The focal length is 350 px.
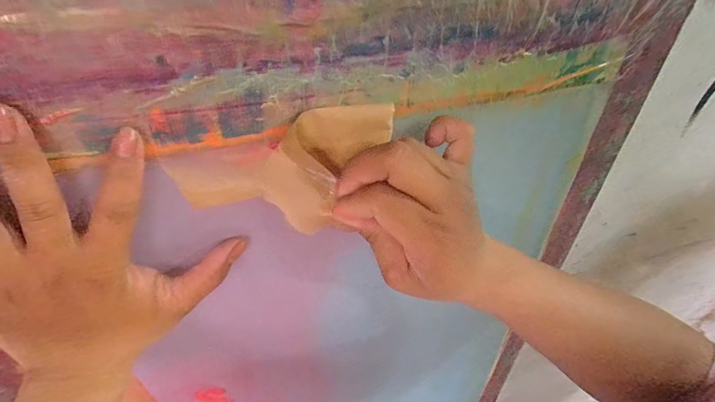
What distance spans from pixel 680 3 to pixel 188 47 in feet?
0.886

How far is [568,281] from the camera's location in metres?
0.238

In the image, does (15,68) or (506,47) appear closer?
(15,68)

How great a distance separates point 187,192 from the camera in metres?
0.183

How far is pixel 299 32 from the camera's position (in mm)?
152

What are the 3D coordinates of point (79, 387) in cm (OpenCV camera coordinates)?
(-14.0, 9.4, 17.5)

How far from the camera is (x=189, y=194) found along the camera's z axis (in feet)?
0.604

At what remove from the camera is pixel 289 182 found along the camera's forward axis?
192 mm

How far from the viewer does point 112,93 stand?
0.146m

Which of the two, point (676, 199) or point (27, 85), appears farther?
point (676, 199)

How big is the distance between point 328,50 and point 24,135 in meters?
0.131

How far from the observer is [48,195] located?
6.08 inches

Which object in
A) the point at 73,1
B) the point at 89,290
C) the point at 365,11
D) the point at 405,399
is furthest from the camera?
the point at 405,399

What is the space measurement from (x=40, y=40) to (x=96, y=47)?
0.059ft

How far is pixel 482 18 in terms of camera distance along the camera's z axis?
0.173 m

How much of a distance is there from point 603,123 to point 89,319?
339mm

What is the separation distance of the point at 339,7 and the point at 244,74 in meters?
0.052

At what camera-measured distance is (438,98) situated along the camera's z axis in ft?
0.636

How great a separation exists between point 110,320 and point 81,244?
4.5cm

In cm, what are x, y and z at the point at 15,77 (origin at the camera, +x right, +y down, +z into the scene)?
(-13.2, -4.8, 13.4)

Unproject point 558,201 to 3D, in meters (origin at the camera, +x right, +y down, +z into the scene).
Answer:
(0.166, 0.001, 0.286)

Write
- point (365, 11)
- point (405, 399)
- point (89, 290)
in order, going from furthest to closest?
1. point (405, 399)
2. point (89, 290)
3. point (365, 11)

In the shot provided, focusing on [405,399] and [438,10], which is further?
[405,399]
